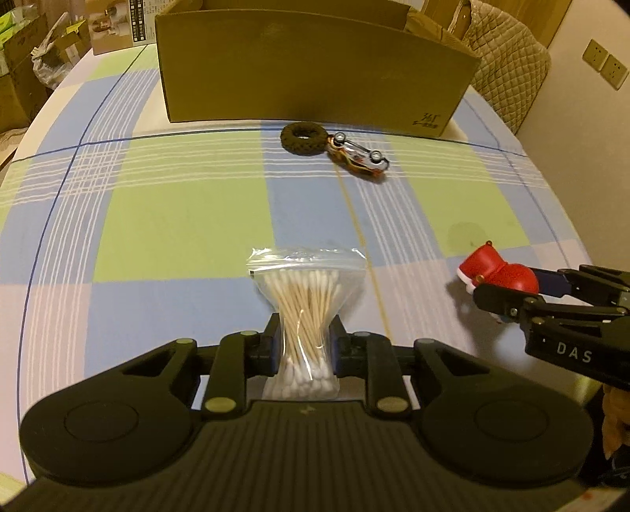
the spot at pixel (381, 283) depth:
21.7 cm
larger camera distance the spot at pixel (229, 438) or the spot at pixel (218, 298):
the spot at pixel (218, 298)
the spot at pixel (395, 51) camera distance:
22.5 cm
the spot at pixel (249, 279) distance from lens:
20.2 cm
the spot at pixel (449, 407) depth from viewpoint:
5.5 cm
